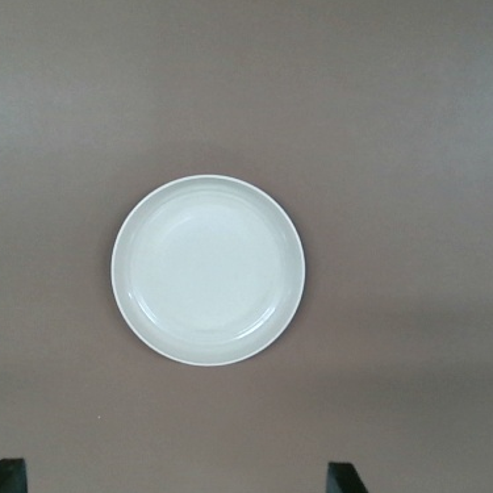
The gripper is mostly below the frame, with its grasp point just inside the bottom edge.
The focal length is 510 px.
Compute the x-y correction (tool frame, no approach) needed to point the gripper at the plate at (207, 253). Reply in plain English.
The lateral and vertical move bringing the gripper in line with the plate at (207, 253) is 0.006 metres right and 0.053 metres up.

